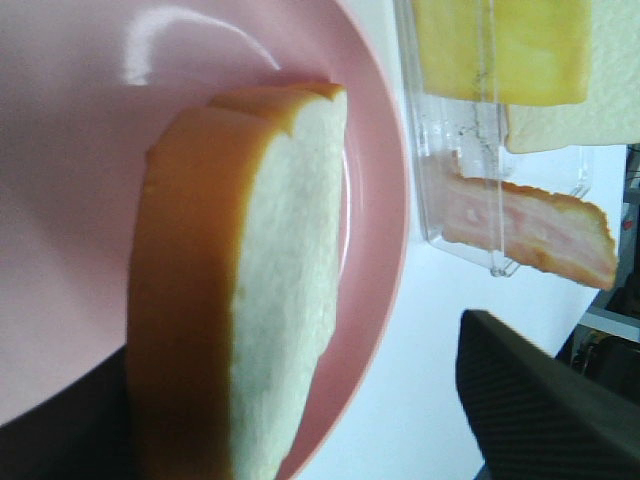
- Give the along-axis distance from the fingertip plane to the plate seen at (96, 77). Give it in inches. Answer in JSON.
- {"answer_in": 2.0}
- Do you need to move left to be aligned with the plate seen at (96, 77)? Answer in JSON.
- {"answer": true}
